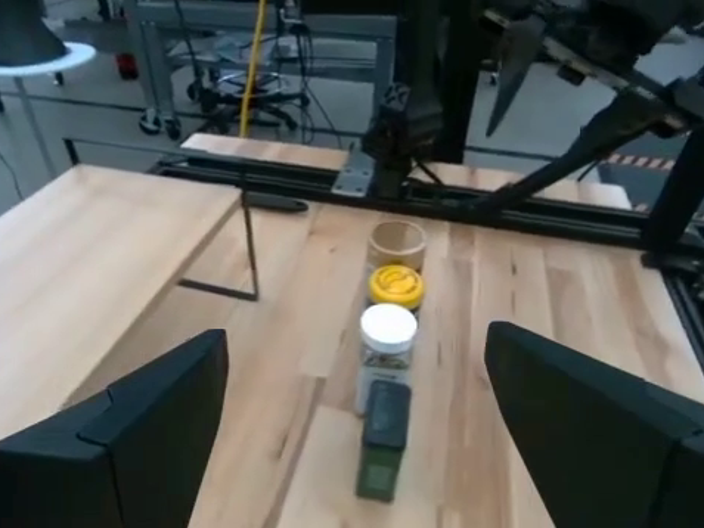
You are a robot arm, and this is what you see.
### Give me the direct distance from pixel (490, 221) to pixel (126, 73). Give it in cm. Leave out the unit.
358.2

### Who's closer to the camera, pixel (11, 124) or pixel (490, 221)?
pixel (490, 221)

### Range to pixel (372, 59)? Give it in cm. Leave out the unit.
242.3

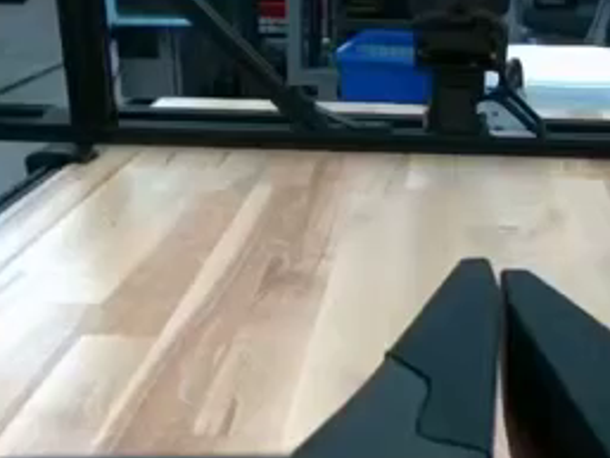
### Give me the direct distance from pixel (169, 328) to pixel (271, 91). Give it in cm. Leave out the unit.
35.1

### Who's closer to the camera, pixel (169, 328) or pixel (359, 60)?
pixel (169, 328)

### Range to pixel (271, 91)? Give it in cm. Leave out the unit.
76.5

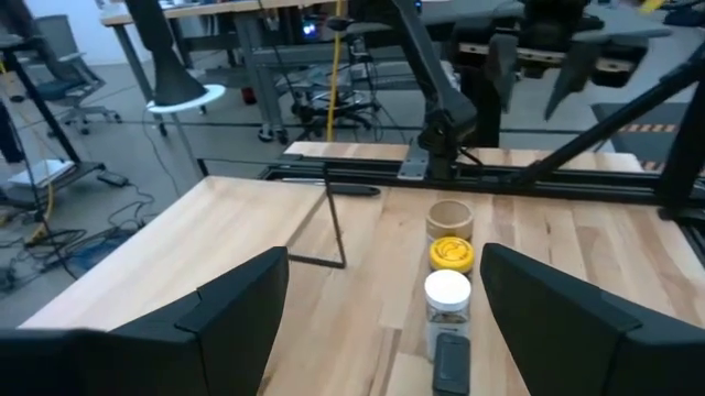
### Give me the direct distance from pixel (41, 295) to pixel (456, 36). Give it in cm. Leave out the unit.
218.2

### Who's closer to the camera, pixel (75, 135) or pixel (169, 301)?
pixel (169, 301)

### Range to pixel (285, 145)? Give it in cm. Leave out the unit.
281.8

